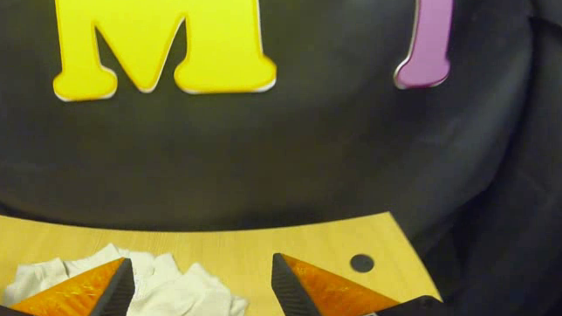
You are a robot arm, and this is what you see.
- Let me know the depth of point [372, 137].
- 0.541 meters.
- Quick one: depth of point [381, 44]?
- 0.417 meters.
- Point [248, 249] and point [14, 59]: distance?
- 0.636 meters.
